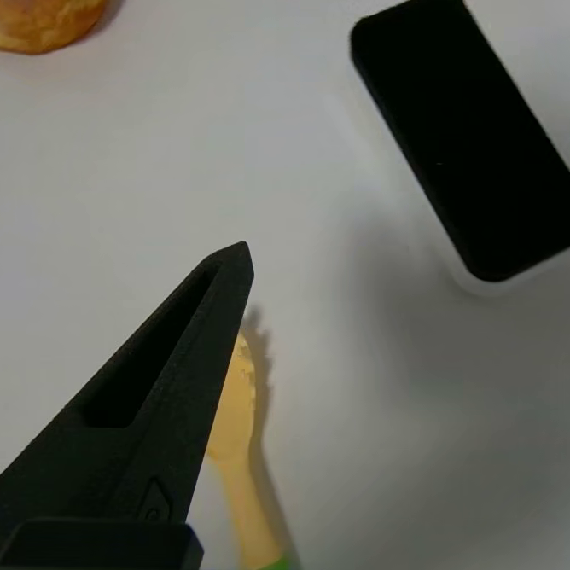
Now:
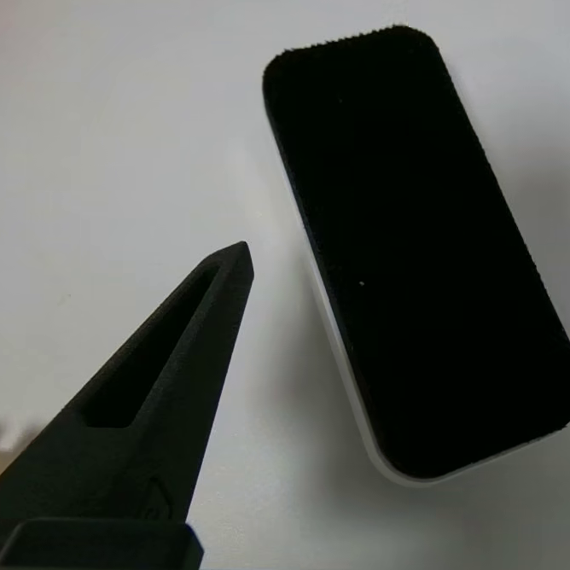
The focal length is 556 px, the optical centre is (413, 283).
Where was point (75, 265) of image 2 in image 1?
[229, 193]
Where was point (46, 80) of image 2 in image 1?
[177, 68]
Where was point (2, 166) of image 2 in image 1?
[163, 133]
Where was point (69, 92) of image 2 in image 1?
[195, 74]
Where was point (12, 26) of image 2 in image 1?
[143, 32]
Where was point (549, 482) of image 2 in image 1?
out of view
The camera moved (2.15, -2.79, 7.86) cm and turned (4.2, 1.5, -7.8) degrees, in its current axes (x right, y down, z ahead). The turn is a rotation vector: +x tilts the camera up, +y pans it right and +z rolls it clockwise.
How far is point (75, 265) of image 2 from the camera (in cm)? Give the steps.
Match in image 1: (229, 193)
Lens distortion: small
With the camera's turn undone = (229, 193) rotated by (-4.2, -1.5, 7.8) degrees = (226, 209)
Parallax in x = 226 - 75 = 151 px
Pixels from centre = 226 - 413 = -187 px
Depth = (focal length * move right - pixels from centre * move ahead) / parallax = (556 * 2.15 - (-187) * 7.86) / 151 = (1195.4 - (-1469.82)) / 151 = 2665.22 / 151 = 17.7 cm
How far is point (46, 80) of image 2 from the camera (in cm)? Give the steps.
Match in image 1: (177, 68)
Lens distortion: small
With the camera's turn undone = (177, 68) rotated by (-4.2, -1.5, 7.8) degrees = (195, 81)
Parallax in x = 195 - 46 = 149 px
Pixels from centre = 195 - 413 = -218 px
Depth = (focal length * move right - pixels from centre * move ahead) / parallax = (556 * 2.15 - (-218) * 7.86) / 149 = (1195.4 - (-1713.48)) / 149 = 2908.88 / 149 = 19.5 cm
